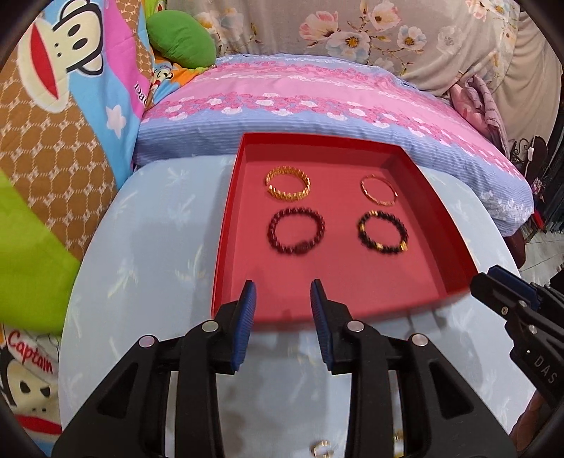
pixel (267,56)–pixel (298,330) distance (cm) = 106.7
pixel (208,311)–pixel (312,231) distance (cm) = 13.3
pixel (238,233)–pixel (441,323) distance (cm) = 23.8
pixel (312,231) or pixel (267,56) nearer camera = pixel (312,231)
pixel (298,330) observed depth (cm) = 16.5
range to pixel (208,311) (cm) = 17.1
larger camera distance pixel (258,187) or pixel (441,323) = pixel (258,187)
